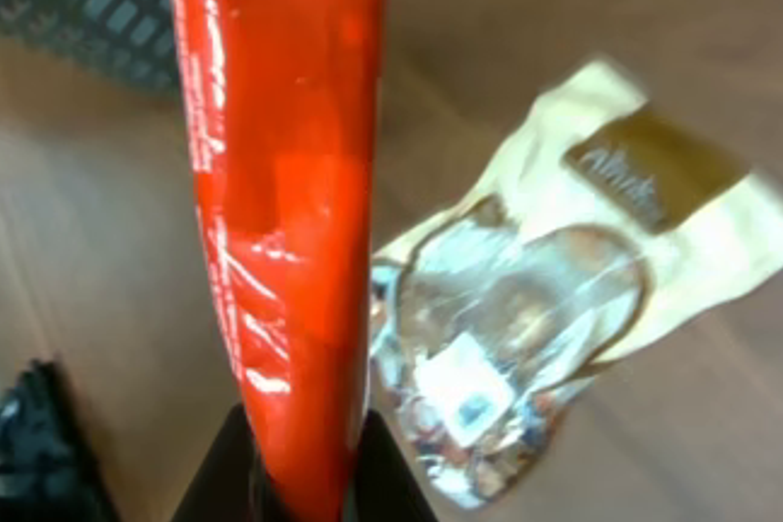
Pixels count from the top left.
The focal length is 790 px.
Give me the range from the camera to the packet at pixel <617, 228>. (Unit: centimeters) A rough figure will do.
40 centimeters
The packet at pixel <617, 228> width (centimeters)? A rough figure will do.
13 centimeters
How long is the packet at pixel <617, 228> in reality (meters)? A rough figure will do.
0.22 meters
